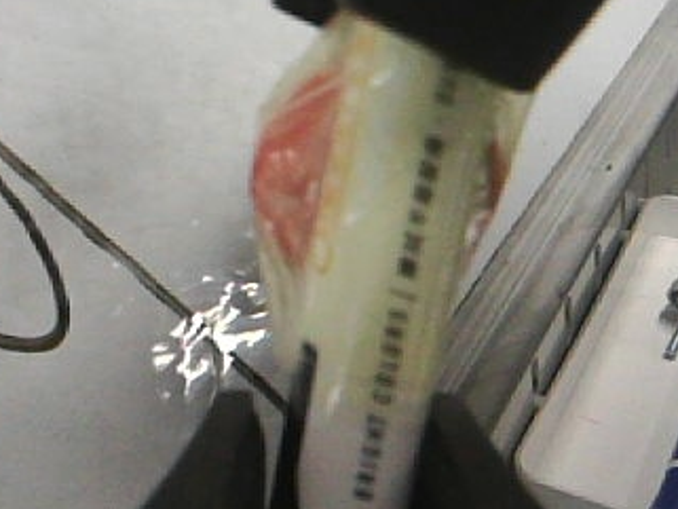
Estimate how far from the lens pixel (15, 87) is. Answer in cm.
~21.1 cm
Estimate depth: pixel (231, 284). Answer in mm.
~220 mm
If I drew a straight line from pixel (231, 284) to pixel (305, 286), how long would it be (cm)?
~11.0 cm
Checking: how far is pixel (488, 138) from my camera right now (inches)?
~4.1 in
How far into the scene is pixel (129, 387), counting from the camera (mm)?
~198 mm
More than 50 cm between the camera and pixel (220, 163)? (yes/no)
no
